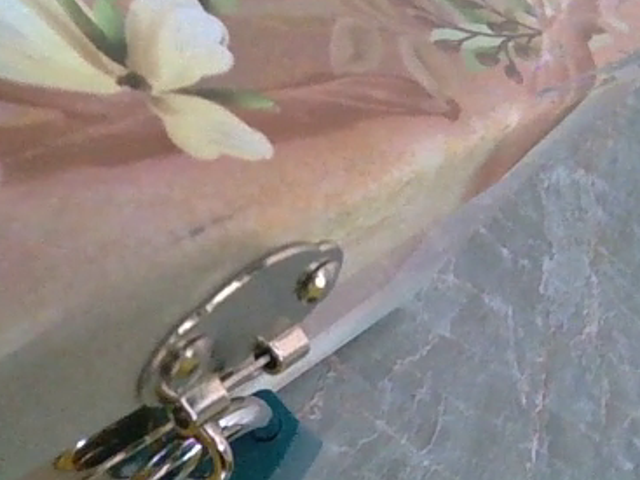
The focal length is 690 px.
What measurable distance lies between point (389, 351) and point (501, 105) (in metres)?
0.113

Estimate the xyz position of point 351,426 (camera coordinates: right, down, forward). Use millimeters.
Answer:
(8, 46, 166)

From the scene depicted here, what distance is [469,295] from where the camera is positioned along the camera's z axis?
0.720ft

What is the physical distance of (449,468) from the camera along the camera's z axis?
0.174m

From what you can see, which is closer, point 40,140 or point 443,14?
point 40,140

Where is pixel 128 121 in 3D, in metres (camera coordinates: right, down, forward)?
(-0.016, -0.010, 0.056)

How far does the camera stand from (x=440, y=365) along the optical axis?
7.63 inches

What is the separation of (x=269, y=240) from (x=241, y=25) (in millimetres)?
25

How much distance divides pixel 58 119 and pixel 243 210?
1.6 centimetres

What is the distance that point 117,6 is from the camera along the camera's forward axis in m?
0.064

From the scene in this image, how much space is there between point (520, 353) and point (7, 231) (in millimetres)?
193

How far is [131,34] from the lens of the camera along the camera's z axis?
63 mm

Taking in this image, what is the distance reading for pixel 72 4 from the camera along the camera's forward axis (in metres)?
0.061

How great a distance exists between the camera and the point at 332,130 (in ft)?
0.220

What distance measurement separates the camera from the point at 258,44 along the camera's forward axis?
70mm

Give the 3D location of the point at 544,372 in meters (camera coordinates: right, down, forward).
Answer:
(0.071, 0.042, 0.216)

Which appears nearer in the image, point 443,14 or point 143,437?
point 143,437

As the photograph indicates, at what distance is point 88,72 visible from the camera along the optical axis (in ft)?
0.189

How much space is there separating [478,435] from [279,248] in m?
0.143

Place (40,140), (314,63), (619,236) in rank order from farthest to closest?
(619,236)
(314,63)
(40,140)

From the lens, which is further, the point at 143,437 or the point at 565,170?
the point at 565,170

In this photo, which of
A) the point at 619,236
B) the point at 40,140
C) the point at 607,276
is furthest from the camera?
the point at 619,236

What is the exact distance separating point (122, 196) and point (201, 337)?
1.6 cm
